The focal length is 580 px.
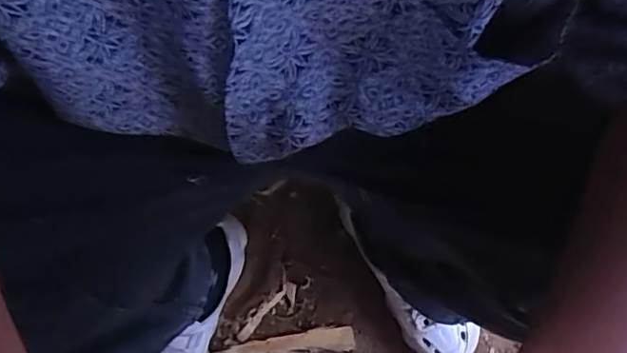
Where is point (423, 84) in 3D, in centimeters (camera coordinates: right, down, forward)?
(6.8, -5.7, 35.9)

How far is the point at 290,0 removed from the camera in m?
0.31

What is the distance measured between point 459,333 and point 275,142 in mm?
465

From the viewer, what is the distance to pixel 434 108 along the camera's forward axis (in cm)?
36.8

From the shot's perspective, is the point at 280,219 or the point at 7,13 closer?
the point at 7,13

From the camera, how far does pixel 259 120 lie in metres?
0.37

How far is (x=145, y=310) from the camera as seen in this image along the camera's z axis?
53.8cm

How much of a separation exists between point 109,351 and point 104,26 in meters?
0.32

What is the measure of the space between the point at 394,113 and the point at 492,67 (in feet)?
0.27

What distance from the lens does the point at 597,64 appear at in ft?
1.16

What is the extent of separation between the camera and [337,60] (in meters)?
0.36

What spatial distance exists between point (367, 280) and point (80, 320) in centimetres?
44.1

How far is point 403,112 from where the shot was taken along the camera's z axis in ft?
1.22

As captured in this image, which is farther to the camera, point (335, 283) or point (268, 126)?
point (335, 283)

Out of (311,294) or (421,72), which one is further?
(311,294)

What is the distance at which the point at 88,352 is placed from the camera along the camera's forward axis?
48.7 cm

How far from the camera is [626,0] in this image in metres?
0.30

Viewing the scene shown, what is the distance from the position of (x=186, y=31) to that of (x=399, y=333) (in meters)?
0.59

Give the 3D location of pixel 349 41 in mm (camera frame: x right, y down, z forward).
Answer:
(21, -80, 346)

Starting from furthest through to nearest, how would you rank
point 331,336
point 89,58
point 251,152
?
point 331,336 → point 251,152 → point 89,58

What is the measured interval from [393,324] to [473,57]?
547 mm

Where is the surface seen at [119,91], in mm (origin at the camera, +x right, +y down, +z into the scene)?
(-120, -52, 360)

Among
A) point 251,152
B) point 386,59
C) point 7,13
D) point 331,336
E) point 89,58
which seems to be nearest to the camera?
point 7,13
